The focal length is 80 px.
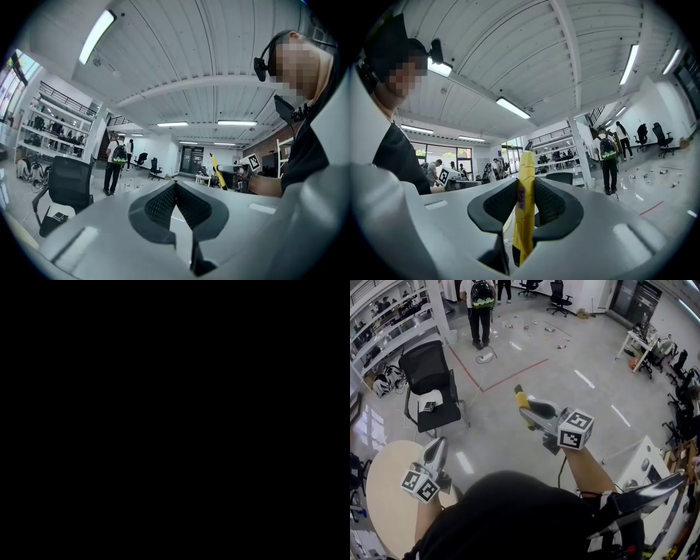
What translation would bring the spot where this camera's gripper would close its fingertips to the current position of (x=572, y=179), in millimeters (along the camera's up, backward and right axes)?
(-505, -854, 623)

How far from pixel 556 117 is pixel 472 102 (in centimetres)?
312.4

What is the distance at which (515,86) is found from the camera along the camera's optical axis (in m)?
1.744

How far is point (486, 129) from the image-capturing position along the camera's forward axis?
11.429 ft

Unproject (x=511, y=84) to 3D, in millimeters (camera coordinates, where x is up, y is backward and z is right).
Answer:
(1213, -1656, -323)

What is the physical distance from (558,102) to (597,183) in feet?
9.894

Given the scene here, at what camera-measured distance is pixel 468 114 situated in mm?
2215

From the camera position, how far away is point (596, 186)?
1.857m

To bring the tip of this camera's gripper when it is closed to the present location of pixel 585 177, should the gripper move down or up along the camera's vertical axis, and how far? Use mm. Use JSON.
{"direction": "down", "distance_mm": 1322}

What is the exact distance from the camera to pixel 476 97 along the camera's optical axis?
5.729 ft

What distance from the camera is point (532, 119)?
3.435m

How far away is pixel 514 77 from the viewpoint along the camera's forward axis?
1.500 m

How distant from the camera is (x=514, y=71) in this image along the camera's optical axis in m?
1.377

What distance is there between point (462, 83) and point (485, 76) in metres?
0.461

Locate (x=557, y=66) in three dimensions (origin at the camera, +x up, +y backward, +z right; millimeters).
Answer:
(1509, -1344, 663)

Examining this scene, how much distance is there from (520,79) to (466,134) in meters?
3.574

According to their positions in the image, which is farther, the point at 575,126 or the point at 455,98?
the point at 575,126

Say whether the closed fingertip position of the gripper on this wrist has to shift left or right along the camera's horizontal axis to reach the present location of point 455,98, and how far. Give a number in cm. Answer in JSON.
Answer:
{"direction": "left", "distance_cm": 171.4}

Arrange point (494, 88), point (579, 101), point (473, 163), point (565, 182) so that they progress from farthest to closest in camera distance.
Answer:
point (473, 163)
point (579, 101)
point (494, 88)
point (565, 182)

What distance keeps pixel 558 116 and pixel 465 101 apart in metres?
3.352

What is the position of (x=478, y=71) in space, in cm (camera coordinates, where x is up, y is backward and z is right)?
(124.9, -117.6, -88.7)

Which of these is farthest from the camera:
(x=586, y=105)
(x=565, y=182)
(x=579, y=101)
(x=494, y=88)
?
(x=586, y=105)

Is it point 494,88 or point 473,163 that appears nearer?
point 494,88

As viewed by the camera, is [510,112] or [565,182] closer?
[565,182]

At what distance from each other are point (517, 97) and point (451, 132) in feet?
10.775

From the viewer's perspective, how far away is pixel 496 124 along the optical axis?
10.680 ft

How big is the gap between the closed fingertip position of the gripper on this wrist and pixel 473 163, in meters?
5.484
